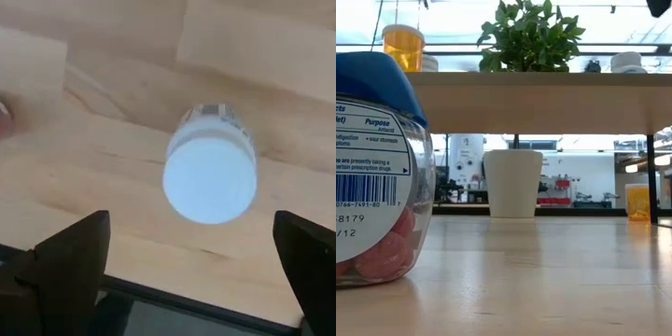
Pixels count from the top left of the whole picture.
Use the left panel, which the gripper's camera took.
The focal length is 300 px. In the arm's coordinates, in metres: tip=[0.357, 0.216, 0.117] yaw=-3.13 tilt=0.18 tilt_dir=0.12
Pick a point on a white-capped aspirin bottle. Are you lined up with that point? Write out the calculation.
White-capped aspirin bottle: pixel (210, 175)
Spot straight below the gripper: (201, 183)
Gap right in the picture ≈ 0.004 m
Gap up in the picture ≈ 0.004 m
Picture right, in the arm's axes = (cos(yaw), sin(yaw)) = (cos(-3.13), sin(-3.13)) = (-1.000, -0.012)
Picture up, in the arm's axes = (-sin(yaw), cos(yaw)) = (0.012, -1.000)
Move = gap right × picture right + gap up × picture up = 0.004 × (-1.000, -0.012) + 0.004 × (0.012, -1.000) = (-0.004, -0.004) m
New position = tip + move = (0.357, 0.216) + (-0.004, -0.004) = (0.353, 0.212) m
Distance to move = √((-0.004)² + (-0.004)²) = 0.006 m
Lined up (within 0.02 m)? 0.006 < 0.02, so yes
